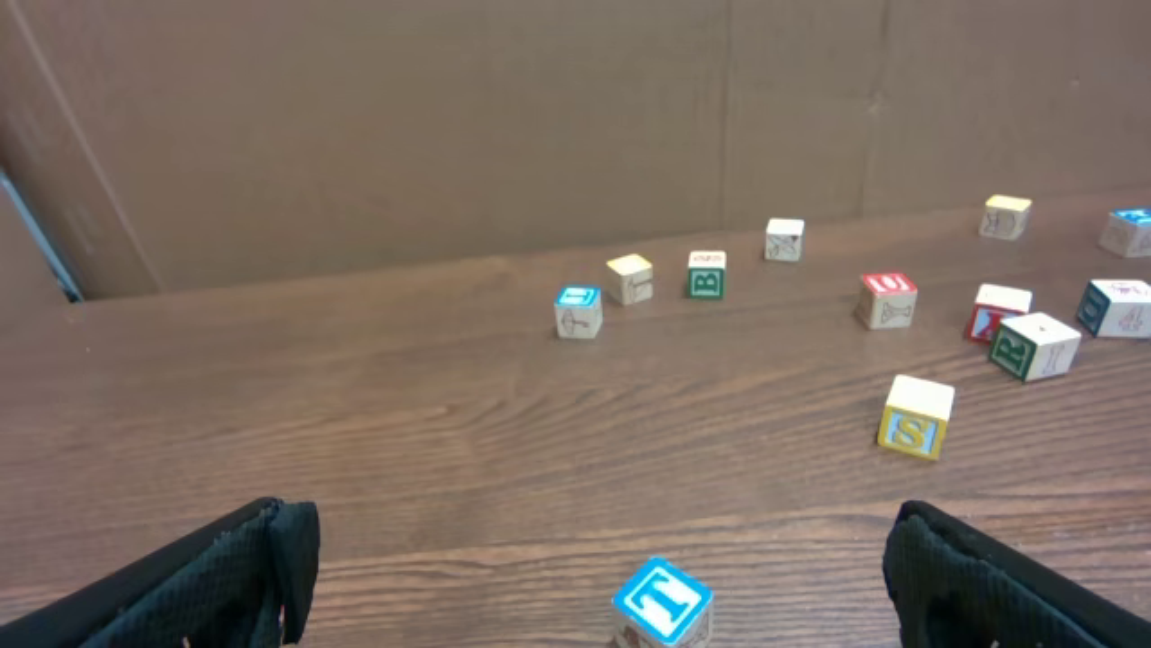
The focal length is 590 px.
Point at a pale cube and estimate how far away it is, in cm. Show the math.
Pixel: (921, 398)
Edges: (907, 452), (925, 381)
Size in pixels = sqrt((925 - 907)^2 + (452 - 381)^2) = 73 px
Physical size ≈ 4.1 cm
Distance = focal length * physical size / size in pixels = 590 * 4.1 / 73 = 33.1 cm
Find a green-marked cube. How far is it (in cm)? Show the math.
Pixel: (705, 261)
Edges: (706, 251), (706, 297)
Size in pixels = 297 - 251 = 46 px
Physical size ≈ 4.0 cm
Distance = focal length * physical size / size in pixels = 590 * 4.0 / 46 = 51.3 cm
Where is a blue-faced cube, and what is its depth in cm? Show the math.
Pixel: (660, 603)
Edges: (614, 602), (711, 602)
Size in pixels = 711 - 614 = 97 px
Physical size ≈ 3.8 cm
Distance = focal length * physical size / size in pixels = 590 * 3.8 / 97 = 23.1 cm
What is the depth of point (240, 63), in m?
0.562
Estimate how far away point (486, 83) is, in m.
0.562
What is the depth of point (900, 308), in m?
0.423
